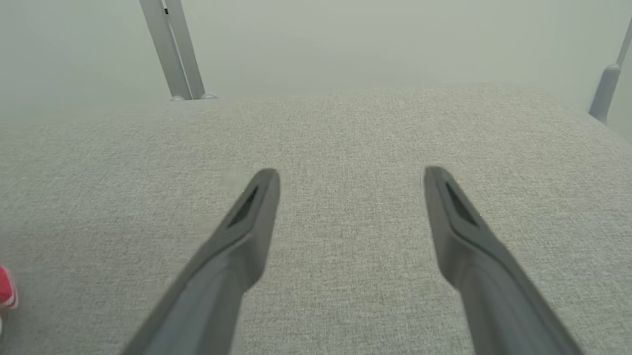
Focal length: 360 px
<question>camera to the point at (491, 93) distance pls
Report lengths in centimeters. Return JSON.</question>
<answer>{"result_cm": 43.5}</answer>
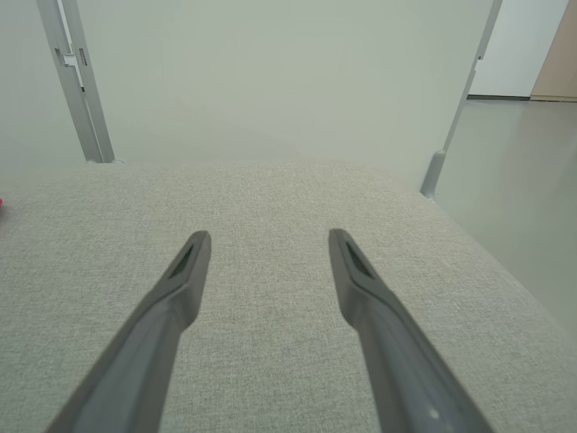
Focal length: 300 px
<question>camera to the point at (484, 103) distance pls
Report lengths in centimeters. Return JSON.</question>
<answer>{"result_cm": 334.6}</answer>
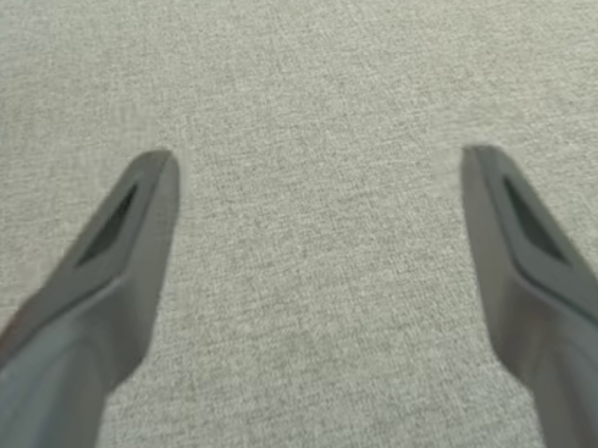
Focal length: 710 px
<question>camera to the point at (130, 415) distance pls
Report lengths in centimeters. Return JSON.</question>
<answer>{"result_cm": 19.1}</answer>
